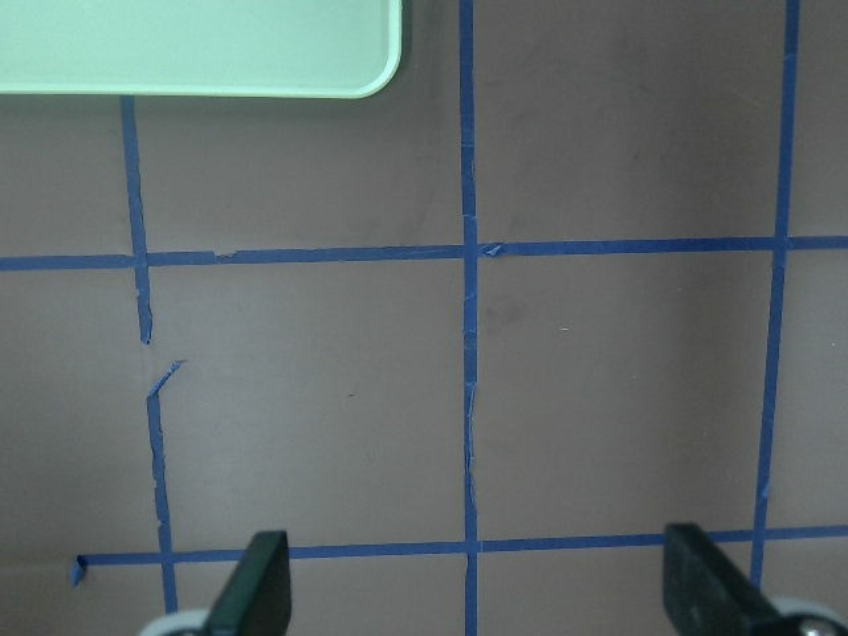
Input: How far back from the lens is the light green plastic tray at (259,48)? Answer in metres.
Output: 0.429
